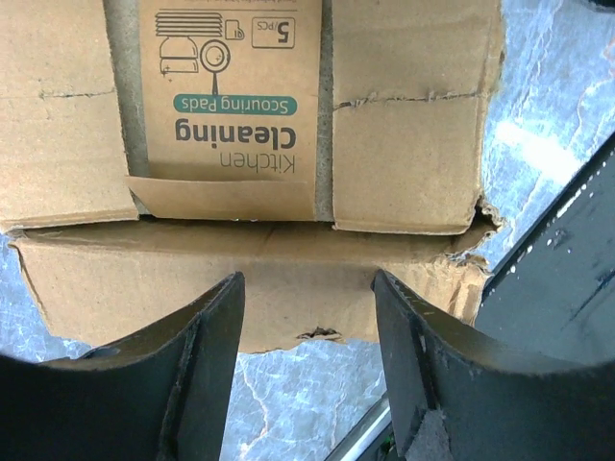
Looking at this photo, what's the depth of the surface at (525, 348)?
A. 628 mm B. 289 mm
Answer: B. 289 mm
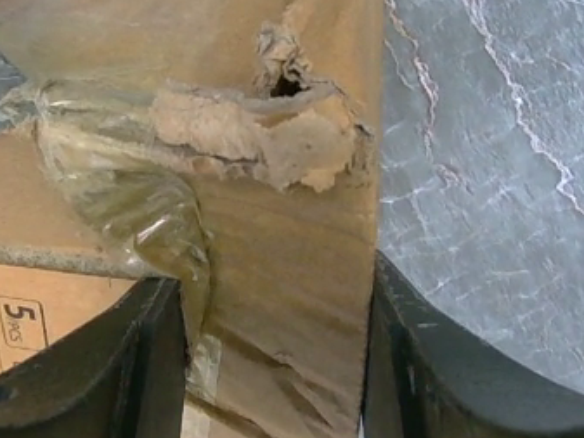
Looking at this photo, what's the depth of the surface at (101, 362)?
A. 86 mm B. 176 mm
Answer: A. 86 mm
